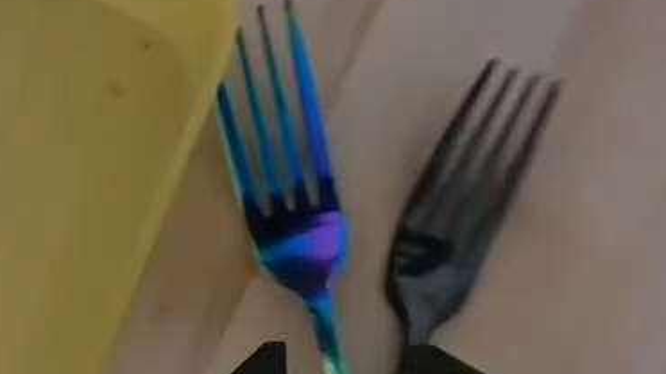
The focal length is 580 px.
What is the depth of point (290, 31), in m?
0.141
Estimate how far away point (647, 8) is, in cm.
15.3
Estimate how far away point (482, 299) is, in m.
0.164
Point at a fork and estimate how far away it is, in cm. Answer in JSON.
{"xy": [459, 203], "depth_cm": 15.4}
